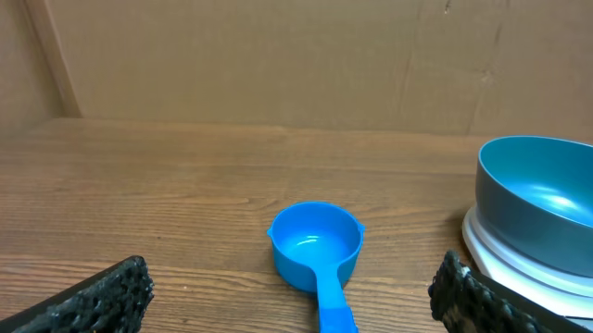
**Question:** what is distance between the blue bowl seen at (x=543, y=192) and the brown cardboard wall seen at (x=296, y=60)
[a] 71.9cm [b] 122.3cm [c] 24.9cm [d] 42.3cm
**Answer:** d

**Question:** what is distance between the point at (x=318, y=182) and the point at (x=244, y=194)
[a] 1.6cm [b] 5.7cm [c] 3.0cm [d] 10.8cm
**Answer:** d

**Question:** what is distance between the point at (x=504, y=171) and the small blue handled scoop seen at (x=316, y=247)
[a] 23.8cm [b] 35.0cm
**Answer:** a

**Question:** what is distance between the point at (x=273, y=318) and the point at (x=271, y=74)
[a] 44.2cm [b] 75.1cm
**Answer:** a

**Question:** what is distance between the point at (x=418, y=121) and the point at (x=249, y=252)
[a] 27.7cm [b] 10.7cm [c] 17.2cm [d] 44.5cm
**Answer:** d

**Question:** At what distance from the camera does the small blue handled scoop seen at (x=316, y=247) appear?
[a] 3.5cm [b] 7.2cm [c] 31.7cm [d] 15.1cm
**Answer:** c

